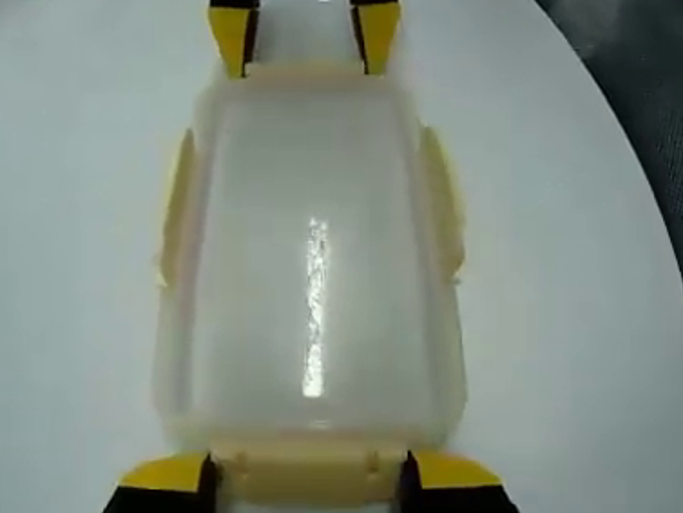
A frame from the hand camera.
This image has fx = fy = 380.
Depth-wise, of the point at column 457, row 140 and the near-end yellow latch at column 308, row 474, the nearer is the near-end yellow latch at column 308, row 474.
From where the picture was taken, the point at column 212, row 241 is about 153 millimeters away.
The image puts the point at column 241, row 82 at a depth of 194 millimeters.
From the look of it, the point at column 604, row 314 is 147 millimeters from the camera.
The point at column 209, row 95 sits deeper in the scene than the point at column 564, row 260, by 32 millimeters.
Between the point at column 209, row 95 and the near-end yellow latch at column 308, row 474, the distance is 188 millimeters.
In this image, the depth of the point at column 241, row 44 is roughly 165 millimeters.
